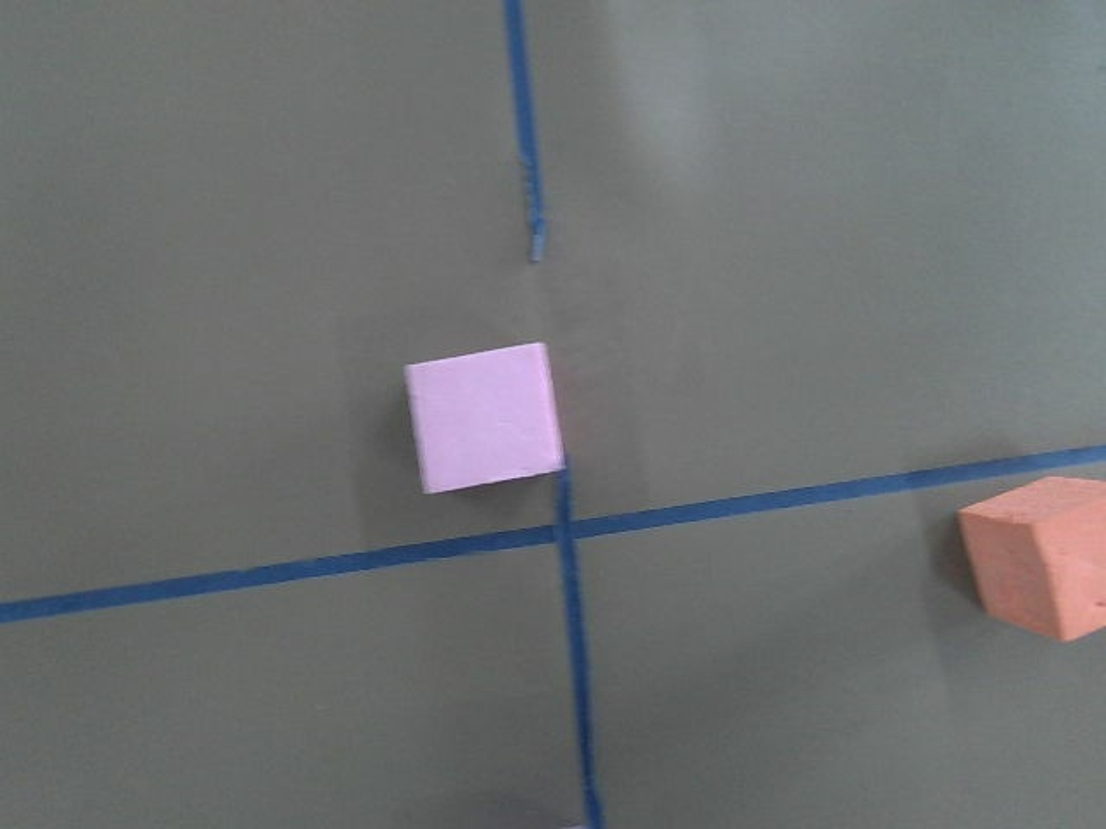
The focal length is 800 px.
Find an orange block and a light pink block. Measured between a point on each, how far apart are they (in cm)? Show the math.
Orange block: at (1037, 556), depth ≈ 39.1 cm
Light pink block: at (486, 417), depth ≈ 36.4 cm
Gap across the image ≈ 27.5 cm
Depth gap = 39.1 - 36.4 = 2.7 cm
Distance = √(gap across the image² + depth gap²) = √(27.5² + 2.7²) = 27.6 cm
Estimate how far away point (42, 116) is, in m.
0.402
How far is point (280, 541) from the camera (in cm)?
41.1
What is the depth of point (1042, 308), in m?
0.458
